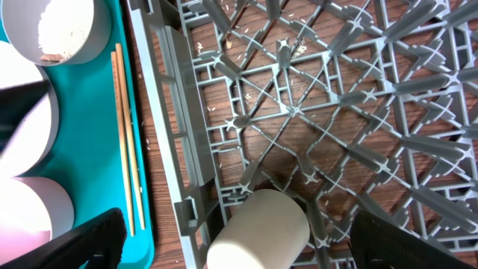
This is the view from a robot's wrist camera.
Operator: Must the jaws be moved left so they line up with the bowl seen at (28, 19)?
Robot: yes
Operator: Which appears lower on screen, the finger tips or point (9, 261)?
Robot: Point (9, 261).
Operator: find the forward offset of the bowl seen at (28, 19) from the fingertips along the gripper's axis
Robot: Roughly 9.8 in.
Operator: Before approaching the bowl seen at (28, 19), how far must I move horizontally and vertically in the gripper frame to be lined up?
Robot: Left by 10.0 in / up by 3.0 in.
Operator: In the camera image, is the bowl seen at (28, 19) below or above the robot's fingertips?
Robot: Above.
